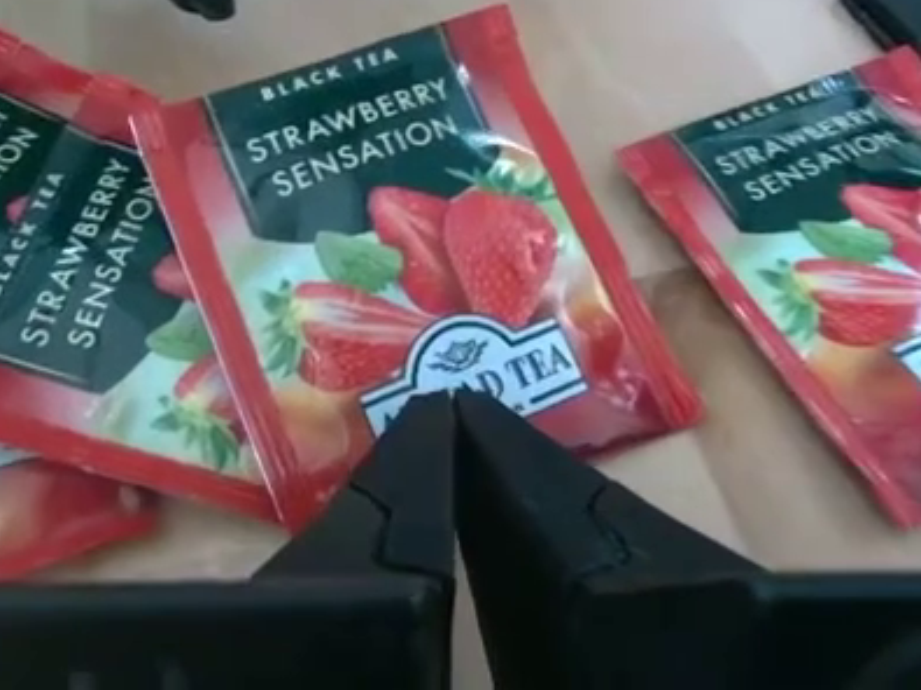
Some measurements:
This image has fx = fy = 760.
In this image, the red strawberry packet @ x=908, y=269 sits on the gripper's right.
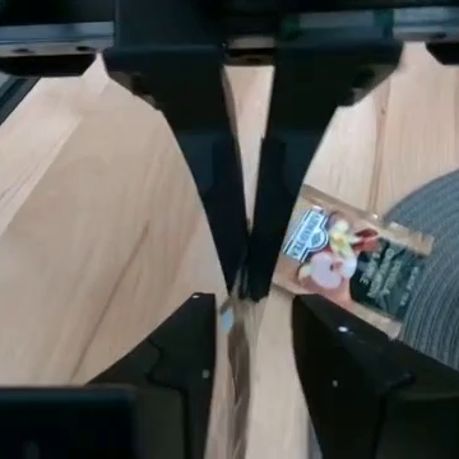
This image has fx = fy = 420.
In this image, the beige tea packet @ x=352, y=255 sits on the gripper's right.
